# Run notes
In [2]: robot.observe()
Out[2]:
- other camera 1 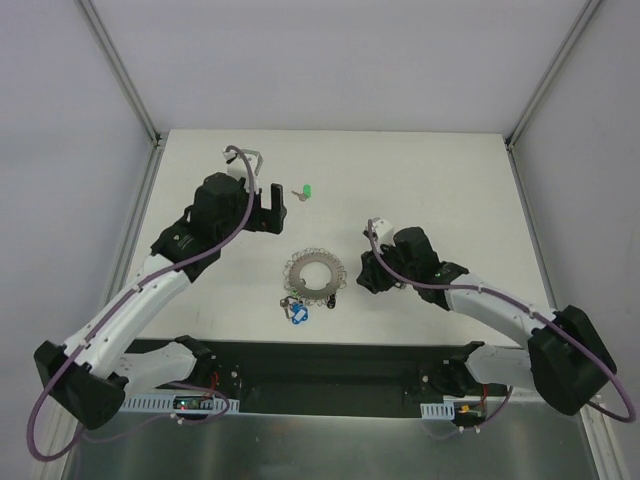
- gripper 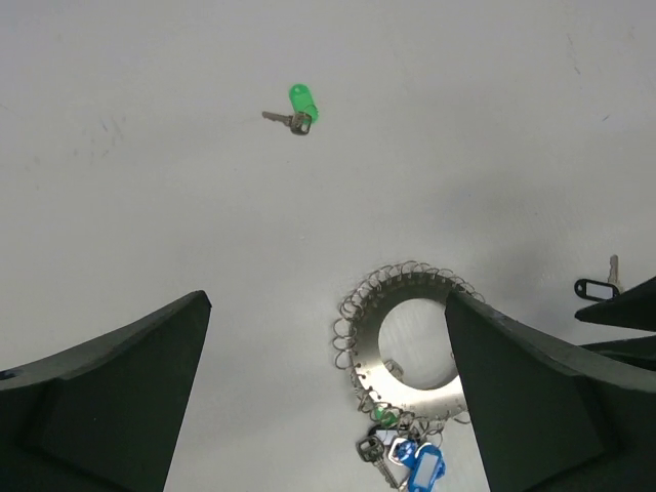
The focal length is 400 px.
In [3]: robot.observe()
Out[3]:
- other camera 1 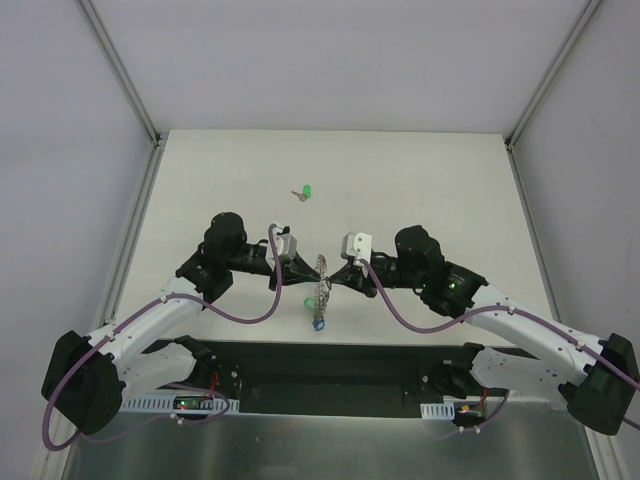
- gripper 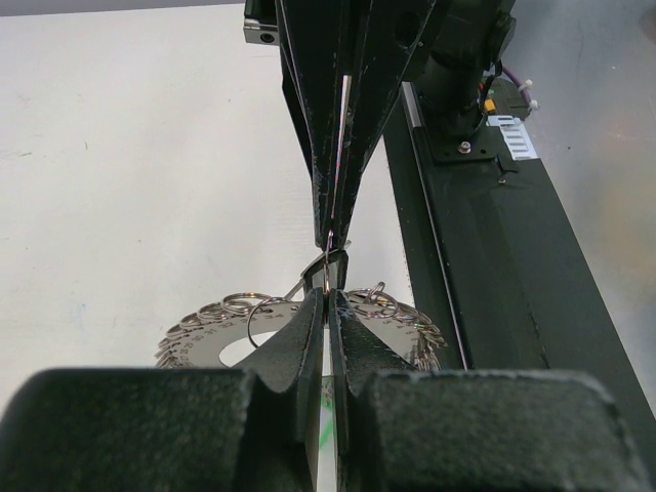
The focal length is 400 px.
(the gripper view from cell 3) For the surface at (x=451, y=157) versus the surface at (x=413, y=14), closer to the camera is the surface at (x=413, y=14).
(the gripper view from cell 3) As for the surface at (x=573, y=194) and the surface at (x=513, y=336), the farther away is the surface at (x=573, y=194).
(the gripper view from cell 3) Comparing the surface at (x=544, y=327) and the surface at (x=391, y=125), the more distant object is the surface at (x=391, y=125).
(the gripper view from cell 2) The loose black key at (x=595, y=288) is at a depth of 422 mm.
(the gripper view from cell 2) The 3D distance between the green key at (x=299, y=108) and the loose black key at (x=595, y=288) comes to 367 mm.
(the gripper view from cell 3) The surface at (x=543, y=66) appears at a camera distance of 518 mm.
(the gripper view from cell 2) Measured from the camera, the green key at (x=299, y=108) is 427 mm away.
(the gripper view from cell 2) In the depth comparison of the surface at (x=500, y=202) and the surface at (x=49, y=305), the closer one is the surface at (x=49, y=305).
